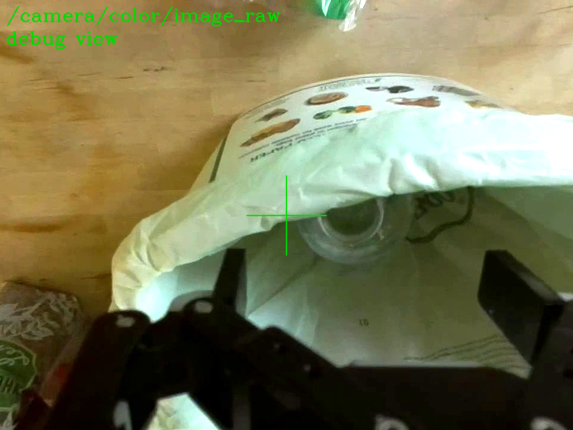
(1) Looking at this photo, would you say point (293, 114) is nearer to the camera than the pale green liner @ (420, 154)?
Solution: no
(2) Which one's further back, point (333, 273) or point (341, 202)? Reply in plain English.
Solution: In this photo, of point (333, 273) and point (341, 202), the more distant one is point (333, 273).
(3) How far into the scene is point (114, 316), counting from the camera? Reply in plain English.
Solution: The distance between the camera and point (114, 316) comes out to 106 mm.
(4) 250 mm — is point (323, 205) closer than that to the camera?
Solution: yes
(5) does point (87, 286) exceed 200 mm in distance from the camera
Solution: yes
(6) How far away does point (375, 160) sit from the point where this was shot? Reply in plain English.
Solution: Point (375, 160) is at a depth of 160 mm.
